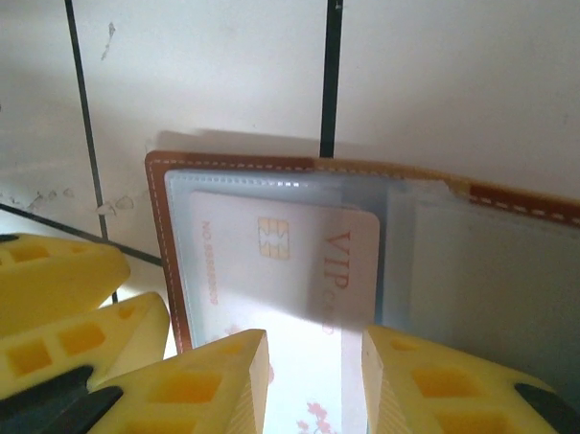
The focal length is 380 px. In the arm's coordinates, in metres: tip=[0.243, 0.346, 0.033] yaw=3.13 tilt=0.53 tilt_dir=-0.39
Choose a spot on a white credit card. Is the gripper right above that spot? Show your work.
White credit card: at (289, 268)
Where the gripper would land: (333, 325)
Offset right in the image ≈ -0.012 m
Offset up in the image ≈ 0.015 m
Image right, in the arm's axes = (cos(yaw), sin(yaw)) = (cos(3.13), sin(3.13)) = (-1.000, 0.012)
Image up, in the arm's axes = (-sin(yaw), cos(yaw)) = (-0.012, -1.000)
Move = offset right × image right + offset up × image up = -0.012 × (-1.000, 0.012) + 0.015 × (-0.012, -1.000) = (0.012, -0.015) m
New position = tip + move = (0.243, 0.346) + (0.012, -0.015) = (0.255, 0.331) m
Length of the move = √(0.012² + (-0.015)²) = 0.019 m
Lined up (within 0.02 m)? 0.019 < 0.02, so yes
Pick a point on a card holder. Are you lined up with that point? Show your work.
Card holder: at (497, 273)
Where the gripper would land: (333, 325)
Offset right in the image ≈ 0.038 m
Offset up in the image ≈ 0.021 m
Image right, in the arm's axes = (cos(yaw), sin(yaw)) = (cos(3.13), sin(3.13)) = (-1.000, 0.012)
Image up, in the arm's axes = (-sin(yaw), cos(yaw)) = (-0.012, -1.000)
Move = offset right × image right + offset up × image up = 0.038 × (-1.000, 0.012) + 0.021 × (-0.012, -1.000) = (-0.038, -0.021) m
New position = tip + move = (0.243, 0.346) + (-0.038, -0.021) = (0.205, 0.325) m
Length of the move = √((-0.038)² + (-0.021)²) = 0.043 m
Lined up (within 0.02 m)? 0.043 ≥ 0.02, so no
